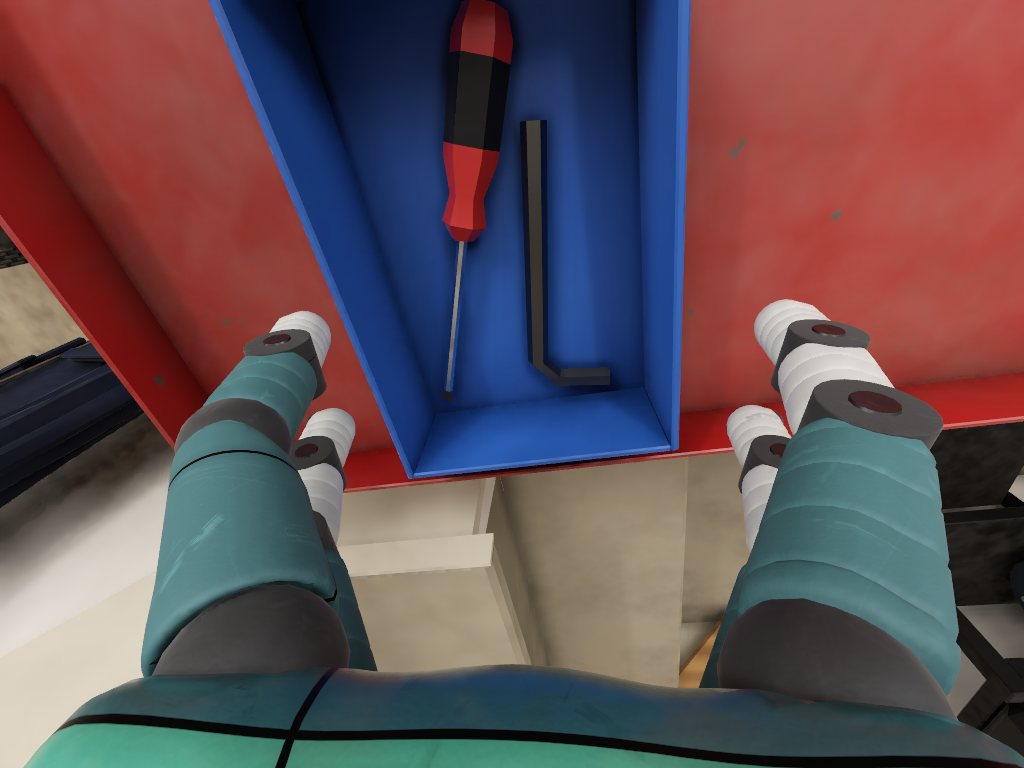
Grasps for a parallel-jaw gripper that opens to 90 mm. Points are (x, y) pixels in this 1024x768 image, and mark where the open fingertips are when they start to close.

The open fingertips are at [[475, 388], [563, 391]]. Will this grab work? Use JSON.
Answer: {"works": false, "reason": "misses"}

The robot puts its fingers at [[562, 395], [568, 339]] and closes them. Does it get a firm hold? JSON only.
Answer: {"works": false, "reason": "blocked"}

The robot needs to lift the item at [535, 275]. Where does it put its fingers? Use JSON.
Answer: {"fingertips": [[503, 291], [568, 269]]}

